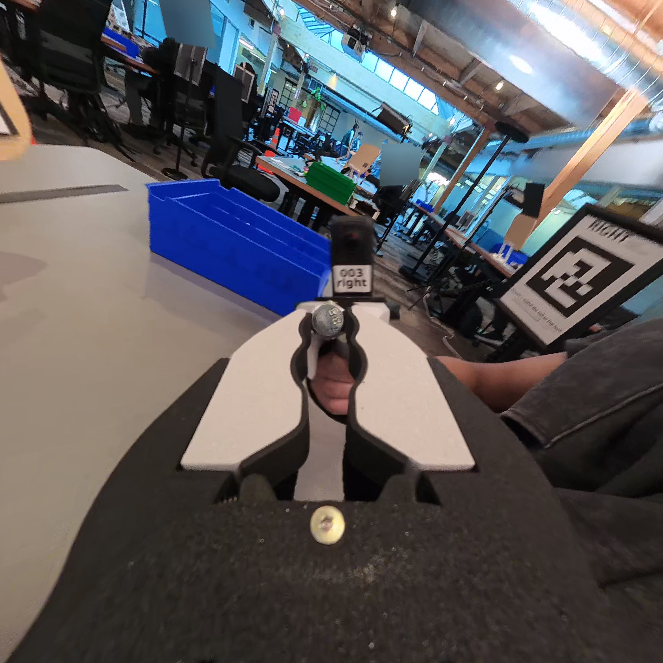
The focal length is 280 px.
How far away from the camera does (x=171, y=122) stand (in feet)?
10.615

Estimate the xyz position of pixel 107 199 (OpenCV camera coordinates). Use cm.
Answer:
(-41.3, -24.4, 51.3)

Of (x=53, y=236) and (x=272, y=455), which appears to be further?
(x=53, y=236)

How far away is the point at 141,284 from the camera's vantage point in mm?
386

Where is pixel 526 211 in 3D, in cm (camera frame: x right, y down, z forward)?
(150.3, -92.5, 214.4)

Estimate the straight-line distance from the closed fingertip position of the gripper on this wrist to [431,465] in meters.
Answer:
0.093

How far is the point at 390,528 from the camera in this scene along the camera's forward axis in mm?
48

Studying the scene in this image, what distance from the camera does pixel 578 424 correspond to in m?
0.333

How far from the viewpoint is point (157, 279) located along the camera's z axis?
40.7 cm

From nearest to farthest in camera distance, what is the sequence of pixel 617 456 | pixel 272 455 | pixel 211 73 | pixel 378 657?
1. pixel 378 657
2. pixel 272 455
3. pixel 617 456
4. pixel 211 73

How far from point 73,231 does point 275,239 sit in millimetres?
328

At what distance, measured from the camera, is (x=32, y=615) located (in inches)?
5.94

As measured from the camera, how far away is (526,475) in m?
0.060

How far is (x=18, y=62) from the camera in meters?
1.887

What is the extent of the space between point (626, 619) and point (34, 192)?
84.8cm

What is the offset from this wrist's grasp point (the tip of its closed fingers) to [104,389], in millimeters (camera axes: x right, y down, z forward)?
(-209, 63, 114)

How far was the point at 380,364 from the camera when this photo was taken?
9.1 centimetres

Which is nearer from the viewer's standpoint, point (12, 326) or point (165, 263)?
point (12, 326)

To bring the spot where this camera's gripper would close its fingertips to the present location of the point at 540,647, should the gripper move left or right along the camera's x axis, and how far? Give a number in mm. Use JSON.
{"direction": "right", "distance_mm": 29}

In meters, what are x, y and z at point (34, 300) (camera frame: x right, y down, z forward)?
(-0.314, -0.033, 0.293)

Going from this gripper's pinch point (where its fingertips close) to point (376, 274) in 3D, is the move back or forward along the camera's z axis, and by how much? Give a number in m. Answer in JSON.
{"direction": "forward", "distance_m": 3.289}

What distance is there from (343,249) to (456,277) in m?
3.964

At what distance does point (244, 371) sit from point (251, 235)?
579 mm

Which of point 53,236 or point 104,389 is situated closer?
point 104,389

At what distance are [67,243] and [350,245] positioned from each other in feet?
1.286

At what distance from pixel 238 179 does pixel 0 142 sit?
1.993 m

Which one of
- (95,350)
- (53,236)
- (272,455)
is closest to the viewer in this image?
(272,455)
